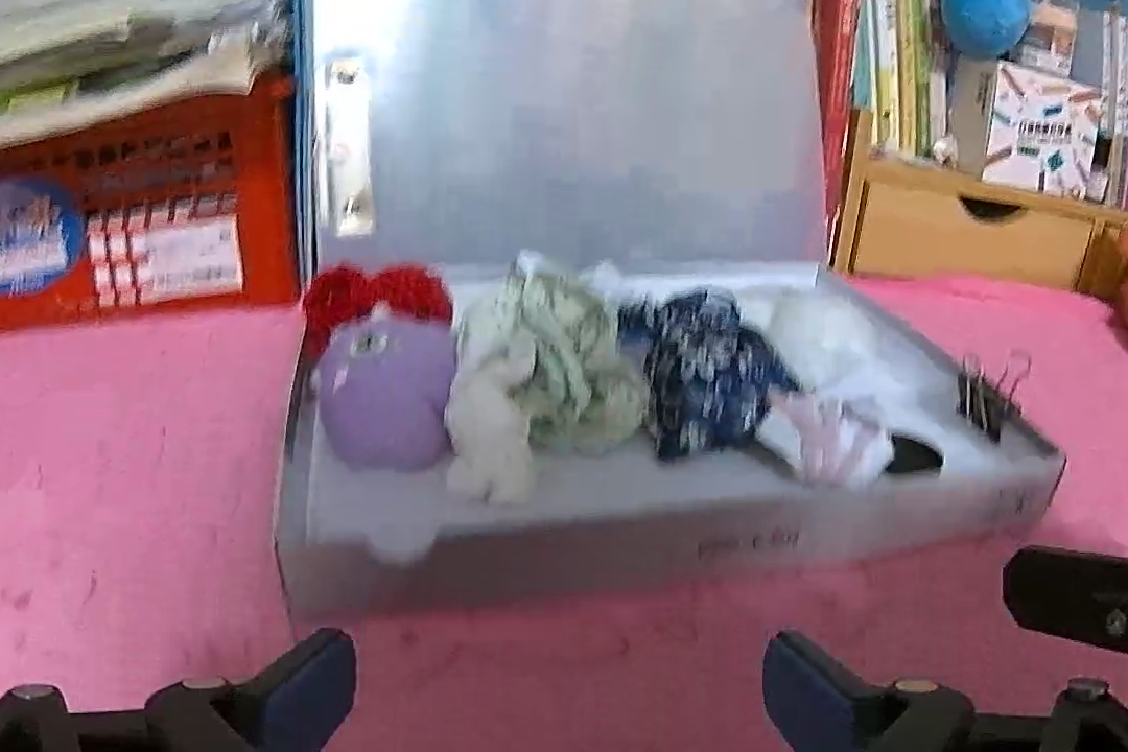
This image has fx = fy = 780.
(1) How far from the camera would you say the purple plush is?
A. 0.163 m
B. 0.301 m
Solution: B.
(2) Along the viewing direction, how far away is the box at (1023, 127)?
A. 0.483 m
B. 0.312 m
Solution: A.
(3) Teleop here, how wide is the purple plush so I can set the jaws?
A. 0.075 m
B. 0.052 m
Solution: B.
